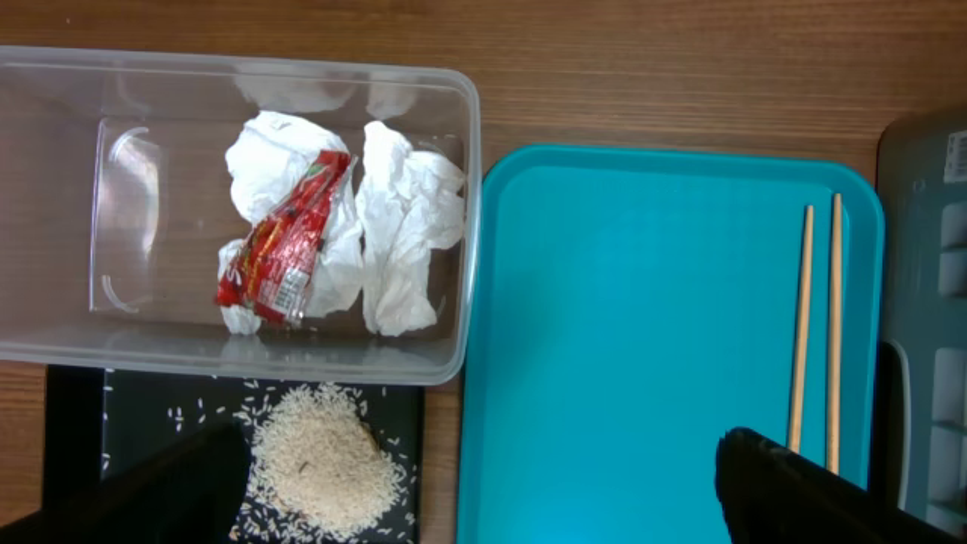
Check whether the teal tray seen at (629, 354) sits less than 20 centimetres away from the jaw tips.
No.
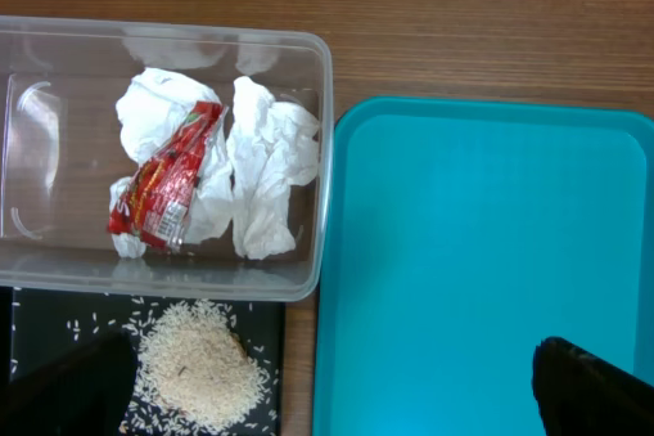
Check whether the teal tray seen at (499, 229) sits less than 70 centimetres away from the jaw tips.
Yes.
